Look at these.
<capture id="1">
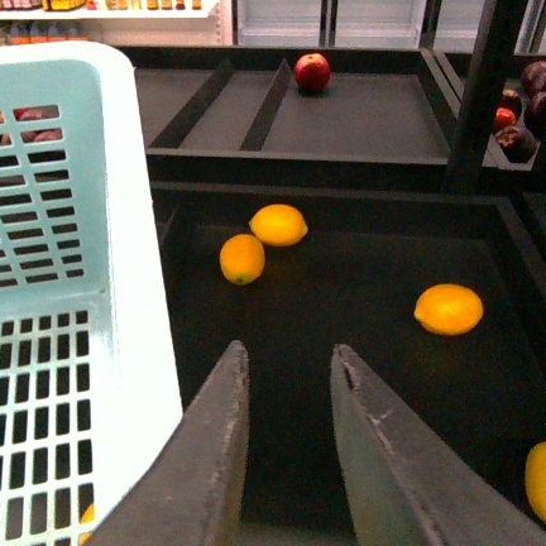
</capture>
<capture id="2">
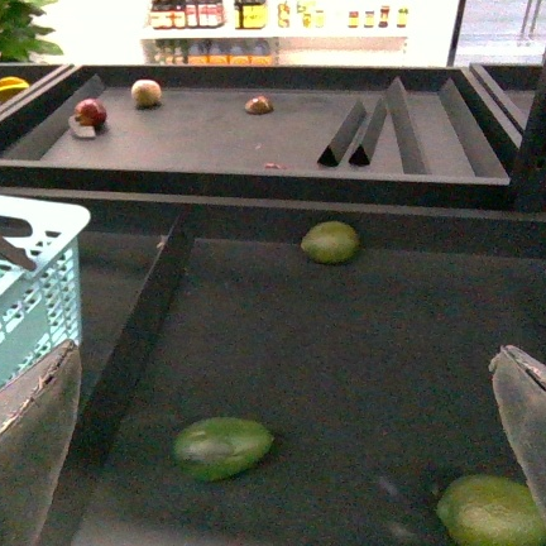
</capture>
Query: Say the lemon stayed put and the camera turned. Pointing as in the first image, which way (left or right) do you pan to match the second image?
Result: Right.
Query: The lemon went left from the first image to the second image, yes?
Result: Yes.
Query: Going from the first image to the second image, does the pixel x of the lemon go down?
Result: Yes.
